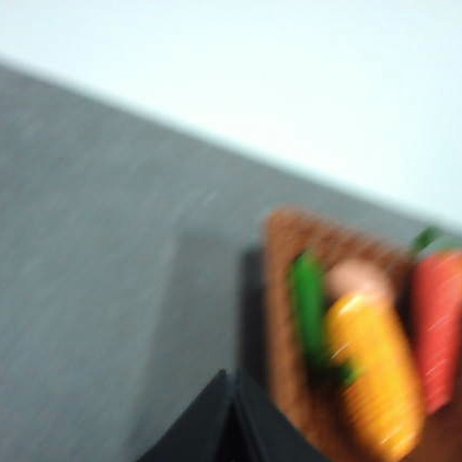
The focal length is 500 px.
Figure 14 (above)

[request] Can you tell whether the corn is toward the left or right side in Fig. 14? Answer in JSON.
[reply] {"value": "right"}
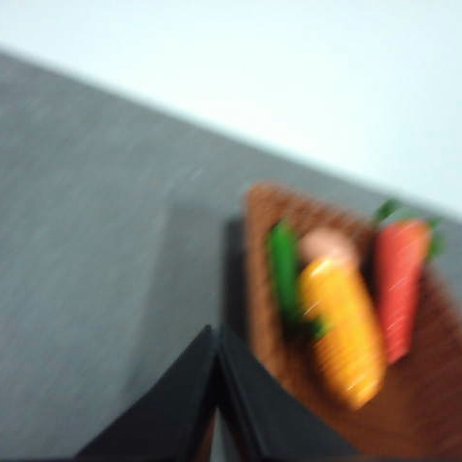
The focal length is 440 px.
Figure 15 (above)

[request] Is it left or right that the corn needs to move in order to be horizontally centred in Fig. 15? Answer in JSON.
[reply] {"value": "left"}
